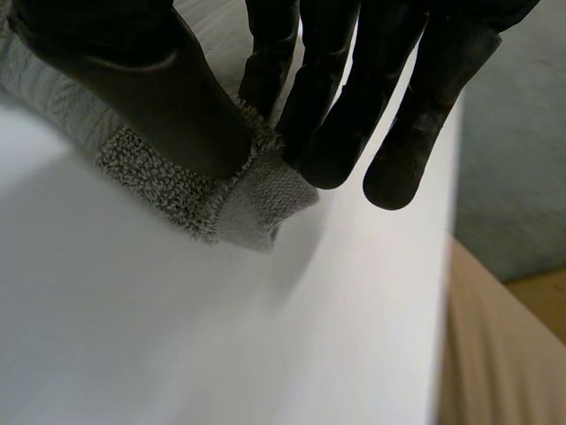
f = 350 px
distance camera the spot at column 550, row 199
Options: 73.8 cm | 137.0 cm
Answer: 73.8 cm
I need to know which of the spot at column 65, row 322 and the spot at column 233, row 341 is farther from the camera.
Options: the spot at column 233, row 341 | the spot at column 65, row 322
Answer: the spot at column 233, row 341
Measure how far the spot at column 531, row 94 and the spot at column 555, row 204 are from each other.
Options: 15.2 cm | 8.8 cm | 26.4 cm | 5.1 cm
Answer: 26.4 cm
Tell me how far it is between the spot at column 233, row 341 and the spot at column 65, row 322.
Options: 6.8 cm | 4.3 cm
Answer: 6.8 cm
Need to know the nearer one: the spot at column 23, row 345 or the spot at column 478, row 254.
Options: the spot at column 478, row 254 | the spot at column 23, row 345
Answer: the spot at column 23, row 345
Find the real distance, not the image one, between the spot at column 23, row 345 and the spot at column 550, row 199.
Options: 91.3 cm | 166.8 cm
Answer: 91.3 cm
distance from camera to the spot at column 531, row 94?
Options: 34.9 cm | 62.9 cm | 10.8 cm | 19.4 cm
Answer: 62.9 cm
